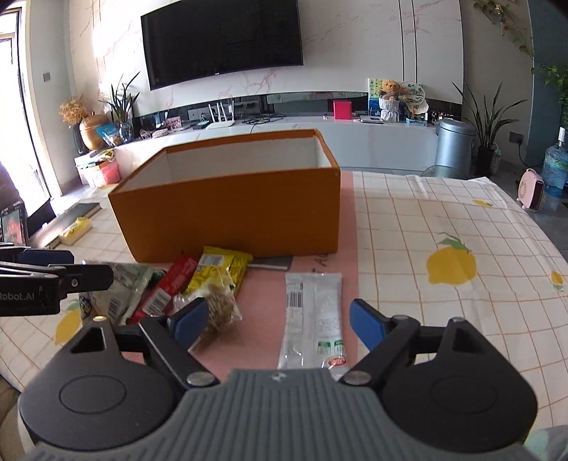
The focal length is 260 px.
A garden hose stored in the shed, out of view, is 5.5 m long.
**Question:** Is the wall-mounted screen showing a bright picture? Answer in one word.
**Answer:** No

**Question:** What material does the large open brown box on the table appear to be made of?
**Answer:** Cardboard

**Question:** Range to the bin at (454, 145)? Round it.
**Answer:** 1.2m

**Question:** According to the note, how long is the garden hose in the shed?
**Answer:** 5.5 m

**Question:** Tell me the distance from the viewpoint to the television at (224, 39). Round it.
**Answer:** 1.4m

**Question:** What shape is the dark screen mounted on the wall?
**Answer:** Rectangular

